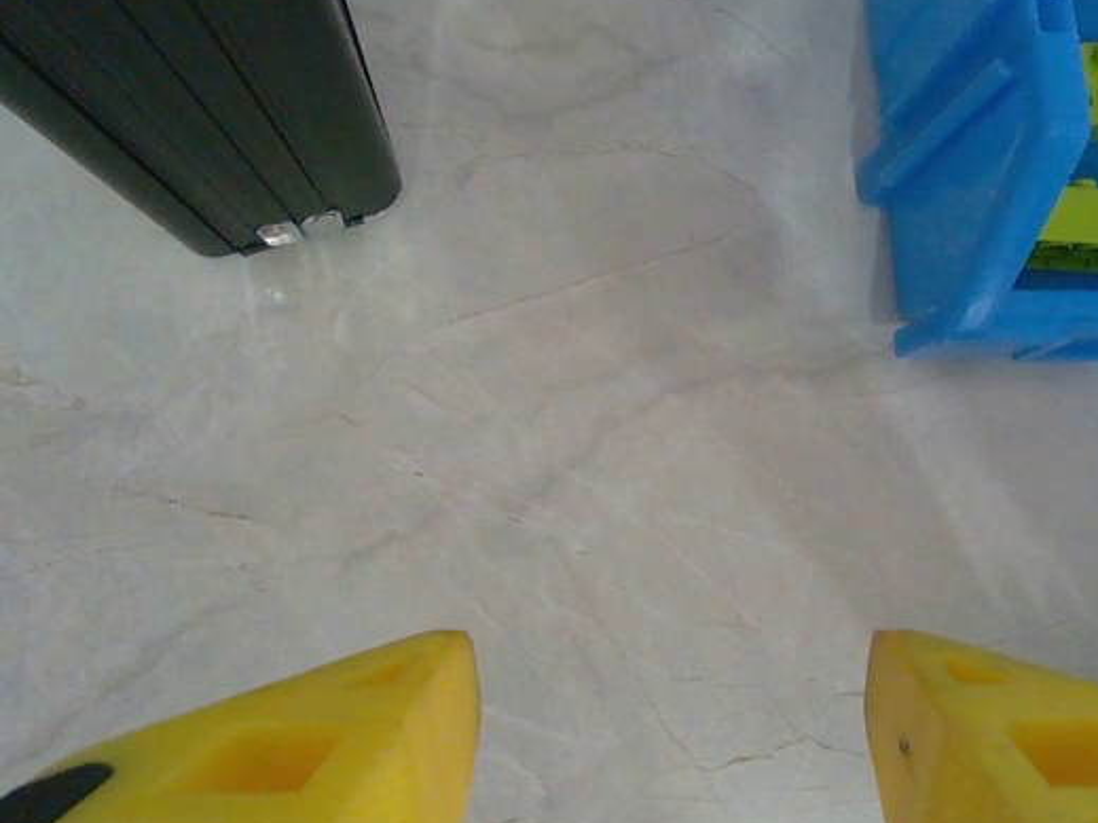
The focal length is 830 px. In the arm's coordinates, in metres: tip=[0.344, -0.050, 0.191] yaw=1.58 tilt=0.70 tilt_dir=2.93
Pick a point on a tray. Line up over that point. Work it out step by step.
Tray: pixel (953, 127)
Where the gripper would land: (568, 601)
Error right in the picture ≈ 0.099 m
Error up in the picture ≈ 0.128 m
Picture right, in the arm's axes = (cos(yaw), sin(yaw)) = (cos(1.58), sin(1.58)) = (-0.009, 1.000)
Picture up, in the arm's axes = (-sin(yaw), cos(yaw)) = (-1.000, -0.009)
Move = error right * picture right + error up * picture up = 0.099 * (-0.009, 1.000) + 0.128 * (-1.000, -0.009) = (-0.129, 0.098) m
Goal = tip + move = (0.344, -0.050) + (-0.129, 0.098) = (0.215, 0.048) m
Length of the move = sqrt((-0.129)^2 + 0.098^2) = 0.162 m
Lined up before the move (within 0.02 m)? 0.162 >= 0.02, so no
